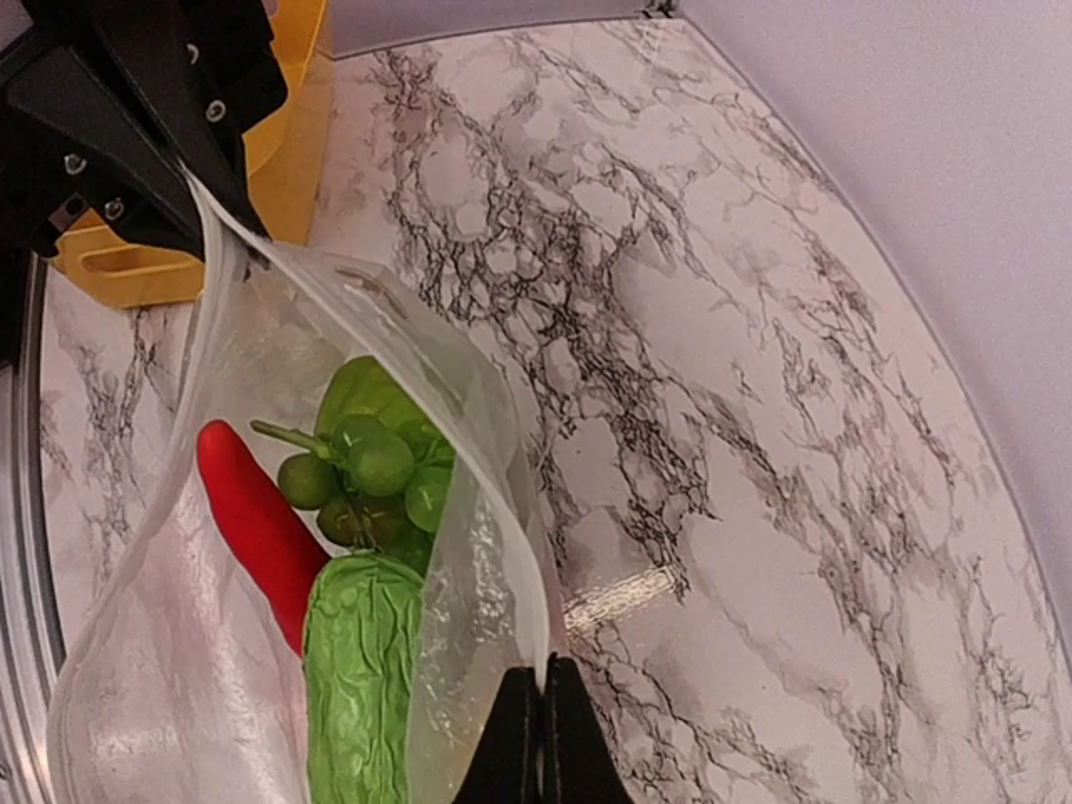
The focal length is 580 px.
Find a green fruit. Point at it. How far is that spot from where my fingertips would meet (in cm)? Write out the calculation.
Where the fingertips would meet: at (528, 689), depth ~ 9.4 cm
Green fruit: at (307, 481), depth ~ 15.7 cm
Ahead = object depth - fingertip depth = 15.7 - 9.4 = 6.3 cm
Right of the fingertips ~ -6.3 cm
Down from the fingertips ~ -2.8 cm
Total distance = sqrt(ahead**2 + right**2 + down**2) = sqrt(6.3**2 + (-6.3)**2 + (-2.8)**2) = 9.3 cm
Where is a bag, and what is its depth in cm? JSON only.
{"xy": [180, 690], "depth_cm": 26.6}
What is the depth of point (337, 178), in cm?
41.8
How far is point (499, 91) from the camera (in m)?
0.474
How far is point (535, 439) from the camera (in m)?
0.349
